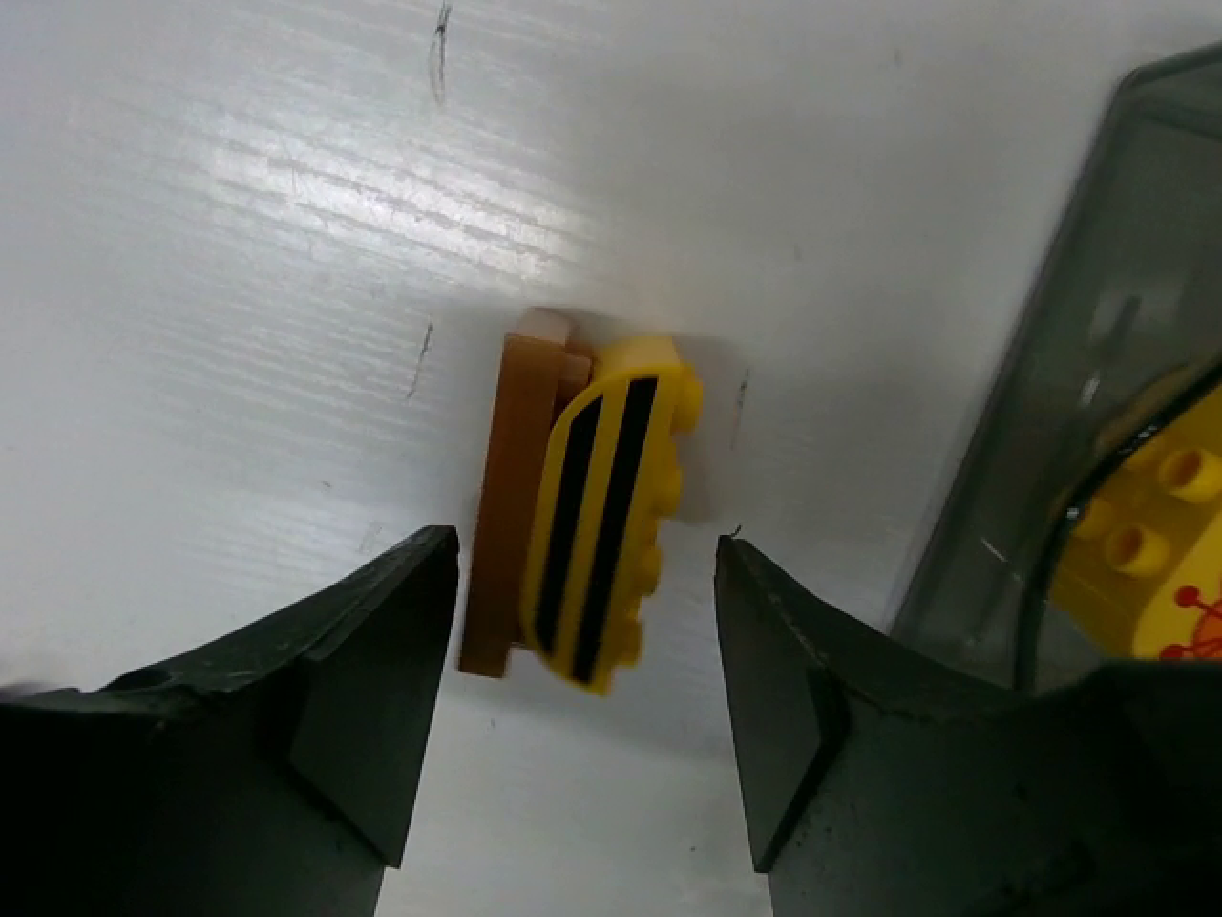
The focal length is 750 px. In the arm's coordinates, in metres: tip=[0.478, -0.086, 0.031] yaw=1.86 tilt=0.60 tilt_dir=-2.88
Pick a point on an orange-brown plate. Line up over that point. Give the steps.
Orange-brown plate: pixel (506, 505)
Spot straight below the gripper: (580, 549)
Error right in the image ≈ -0.012 m
Error up in the image ≈ 0.017 m
Image right, in the arm's axes = (cos(yaw), sin(yaw)) = (cos(1.86), sin(1.86)) = (-0.285, 0.958)
Image up, in the arm's axes = (-sin(yaw), cos(yaw)) = (-0.958, -0.285)
Move = error right × image right + error up × image up = -0.012 × (-0.285, 0.958) + 0.017 × (-0.958, -0.285) = (-0.013, -0.016) m
Target = tip + move = (0.478, -0.086) + (-0.013, -0.016) = (0.465, -0.102) m
Distance to move = √((-0.013)² + (-0.016)²) = 0.021 m
Already lined up (within 0.02 m)? 0.021 ≥ 0.02, so no
